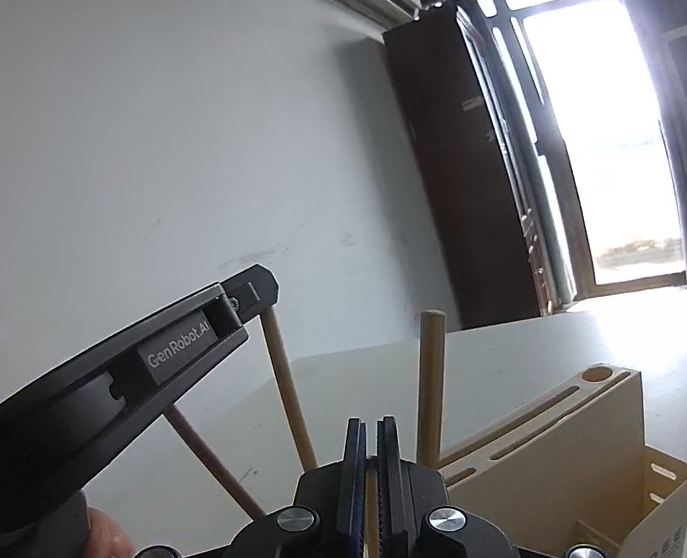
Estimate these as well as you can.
How much extra depth does the point at (415, 190) have over the cream utensil holder at (625, 471)?
[A] 3.32 metres
[B] 1.96 metres
[C] 5.61 metres
-> [B] 1.96 metres
The point at (682, 125) closer than 0.9 metres to the lens?
[A] No
[B] Yes
-> [A] No
From this vantage point, how far off is the point at (517, 40)?
[A] 1.47 metres
[B] 5.24 metres
[C] 2.77 metres
[D] 0.78 metres
-> [C] 2.77 metres
need distance the cream utensil holder at (625, 471) to the point at (639, 441)
[A] 0.03 metres
[B] 0.02 metres
-> [B] 0.02 metres
Does the point at (311, 39) fall at a range of less than 2 metres from the camera?
[A] No
[B] Yes
-> [B] Yes
Work out how far the point at (462, 131) is from the point at (682, 125).
[A] 1.64 metres
[B] 5.24 metres
[C] 2.93 metres
-> [A] 1.64 metres
